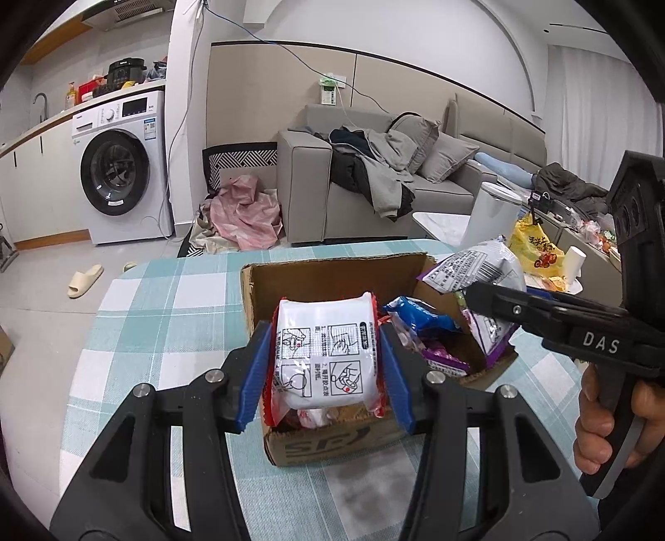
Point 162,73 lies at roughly 3.3 feet from the camera.
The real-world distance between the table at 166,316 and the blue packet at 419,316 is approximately 1.2 feet.
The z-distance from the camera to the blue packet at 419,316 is 0.9 feet.
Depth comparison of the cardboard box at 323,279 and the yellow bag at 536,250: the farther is the yellow bag.
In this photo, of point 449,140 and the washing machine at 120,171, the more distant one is point 449,140.
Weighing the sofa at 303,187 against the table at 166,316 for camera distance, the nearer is the table.
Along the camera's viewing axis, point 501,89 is 7.1 feet out.
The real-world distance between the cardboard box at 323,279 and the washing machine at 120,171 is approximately 5.7 feet.
